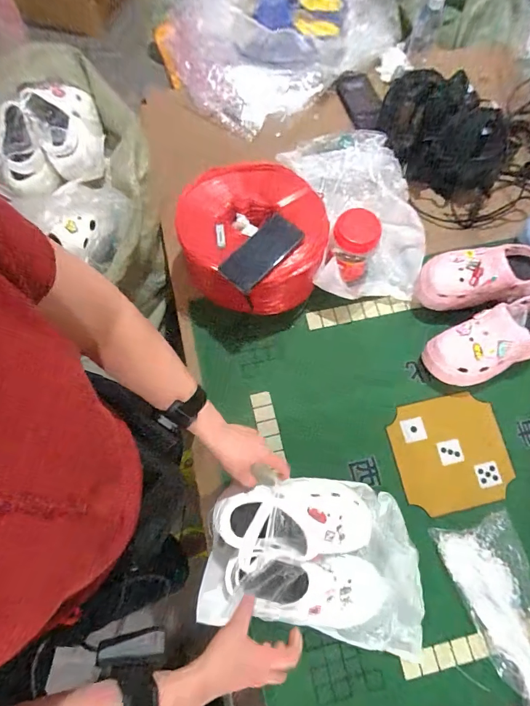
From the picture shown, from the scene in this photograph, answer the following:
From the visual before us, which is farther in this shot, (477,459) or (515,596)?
(477,459)

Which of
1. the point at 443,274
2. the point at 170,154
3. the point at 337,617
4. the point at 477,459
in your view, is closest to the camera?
the point at 337,617

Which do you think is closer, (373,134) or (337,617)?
(337,617)

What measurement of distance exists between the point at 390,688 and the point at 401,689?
1.9 cm

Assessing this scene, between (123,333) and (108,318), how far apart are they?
21 mm

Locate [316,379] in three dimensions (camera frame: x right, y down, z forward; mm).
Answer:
(109, 65, 796)

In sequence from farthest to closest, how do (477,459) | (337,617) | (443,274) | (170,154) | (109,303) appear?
(170,154)
(443,274)
(477,459)
(337,617)
(109,303)

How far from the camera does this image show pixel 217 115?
1061mm

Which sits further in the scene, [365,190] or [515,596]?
[365,190]

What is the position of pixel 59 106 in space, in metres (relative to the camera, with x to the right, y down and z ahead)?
(-0.408, -0.476, 0.883)

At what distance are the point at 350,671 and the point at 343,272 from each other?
0.74 metres

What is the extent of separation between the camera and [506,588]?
584 mm

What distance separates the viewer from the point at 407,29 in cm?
127.8

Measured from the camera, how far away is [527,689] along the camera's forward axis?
1.749 feet

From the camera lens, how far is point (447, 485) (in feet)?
2.29

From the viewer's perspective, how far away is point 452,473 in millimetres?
707

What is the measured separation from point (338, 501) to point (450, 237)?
70.5cm

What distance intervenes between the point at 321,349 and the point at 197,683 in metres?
0.60

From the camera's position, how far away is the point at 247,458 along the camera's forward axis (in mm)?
545

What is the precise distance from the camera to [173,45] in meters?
1.14

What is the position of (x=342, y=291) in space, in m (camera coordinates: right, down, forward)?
(0.161, -0.114, 0.816)

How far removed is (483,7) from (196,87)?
0.82 meters

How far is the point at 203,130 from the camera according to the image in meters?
1.09
